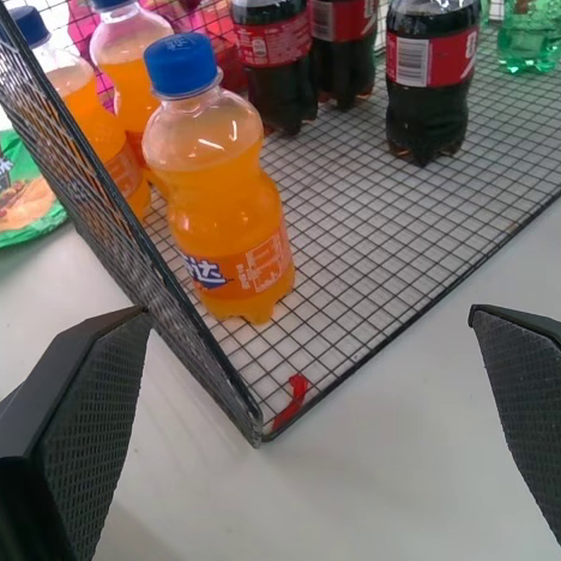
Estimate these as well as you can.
How wide is the blue cap from the gripper's point of view? [inches] Roughly is fine. Write numbers in words.
One inch.
depth from camera for the blue cap
[inches] Roughly is fine. Write numbers in words.
Seven inches.
